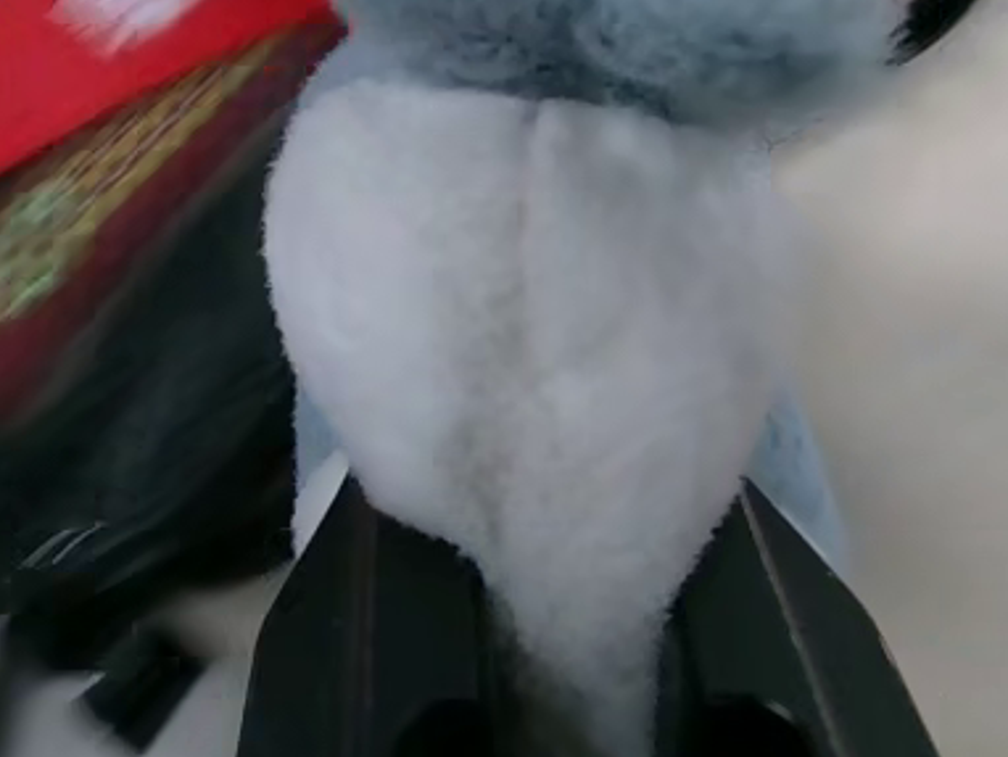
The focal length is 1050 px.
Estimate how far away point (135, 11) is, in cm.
22.1
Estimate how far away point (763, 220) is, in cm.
6.5
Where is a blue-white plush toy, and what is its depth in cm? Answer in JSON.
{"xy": [529, 272], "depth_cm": 6.0}
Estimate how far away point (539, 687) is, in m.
0.06
